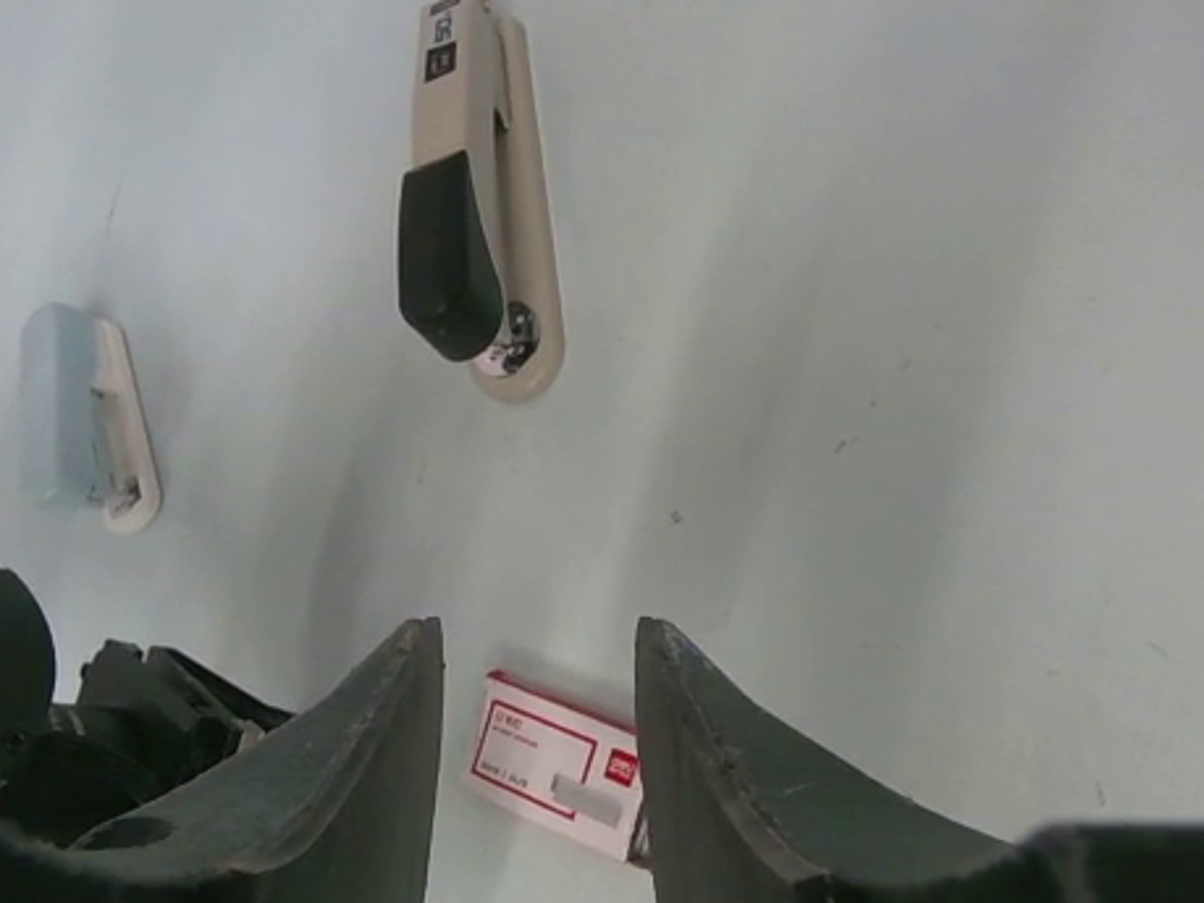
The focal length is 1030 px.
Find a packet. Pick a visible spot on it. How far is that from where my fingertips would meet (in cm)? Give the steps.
Where the fingertips would meet: pixel (536, 639), depth: about 14.9 cm
Packet: pixel (560, 767), depth: about 32.3 cm
Forward = object depth - fingertip depth = 32.3 - 14.9 = 17.4 cm
Right of the fingertips: about 0.6 cm
Down from the fingertips: about 6.0 cm
Distance = sqrt(forward^2 + right^2 + down^2) = sqrt(17.4^2 + 0.6^2 + 6.0^2) = 18.4 cm
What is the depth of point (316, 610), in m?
0.393
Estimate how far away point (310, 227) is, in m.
0.426
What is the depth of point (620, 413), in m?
0.343
